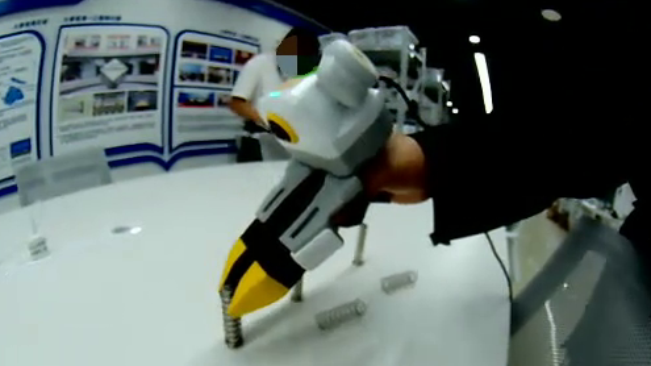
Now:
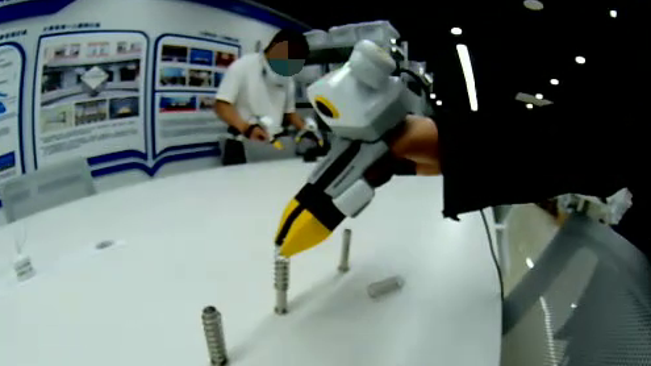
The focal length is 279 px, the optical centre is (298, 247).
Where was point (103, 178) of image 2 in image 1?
[119, 169]
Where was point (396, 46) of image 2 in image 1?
[414, 52]
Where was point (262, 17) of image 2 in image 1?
[282, 18]
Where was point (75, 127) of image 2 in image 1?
[93, 117]
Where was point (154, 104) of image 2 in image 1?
[172, 99]
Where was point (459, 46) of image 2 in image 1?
[477, 55]
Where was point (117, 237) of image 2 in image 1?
[132, 224]
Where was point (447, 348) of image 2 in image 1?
[457, 342]
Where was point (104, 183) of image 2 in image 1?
[120, 174]
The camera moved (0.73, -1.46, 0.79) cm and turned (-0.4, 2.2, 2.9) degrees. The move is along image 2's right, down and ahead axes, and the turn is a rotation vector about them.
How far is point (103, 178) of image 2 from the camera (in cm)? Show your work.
Match in image 1: (119, 169)
Lens distortion: too large to triangulate
Estimated depth ≈ 174.5 cm
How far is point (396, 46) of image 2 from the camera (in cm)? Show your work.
Match in image 1: (414, 52)
Lens distortion: too large to triangulate
Estimated depth ≈ 192.2 cm
